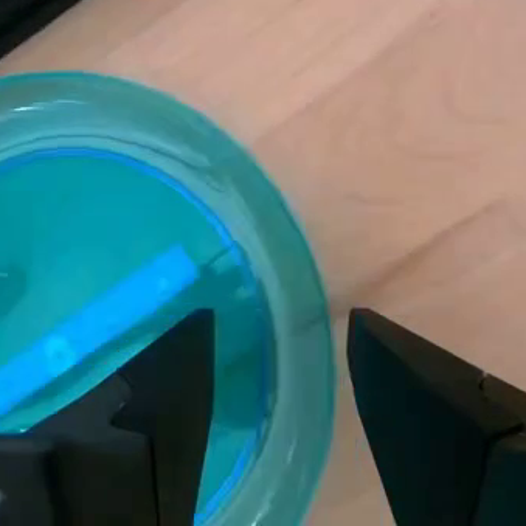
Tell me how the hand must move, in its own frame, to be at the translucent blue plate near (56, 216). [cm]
6.6 cm to the left, 1.3 cm up, 5.3 cm forward

